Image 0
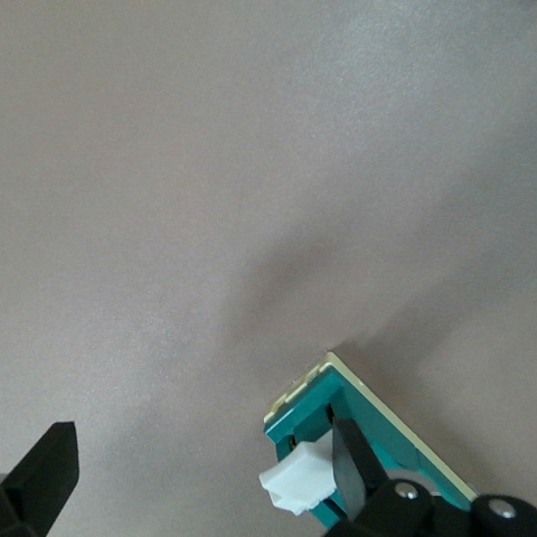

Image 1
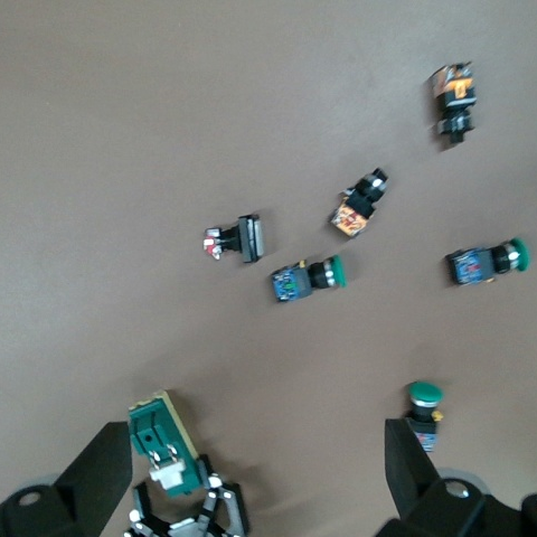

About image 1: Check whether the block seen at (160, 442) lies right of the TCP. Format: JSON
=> {"estimate": false}
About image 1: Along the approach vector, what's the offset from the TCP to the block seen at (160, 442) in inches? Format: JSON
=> {"estimate_in": 12.1}
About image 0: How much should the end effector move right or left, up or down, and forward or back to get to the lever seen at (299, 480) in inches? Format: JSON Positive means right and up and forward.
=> {"right_in": 1.4, "up_in": -0.8, "forward_in": -0.1}
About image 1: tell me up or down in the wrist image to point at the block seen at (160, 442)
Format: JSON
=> {"estimate": "down"}
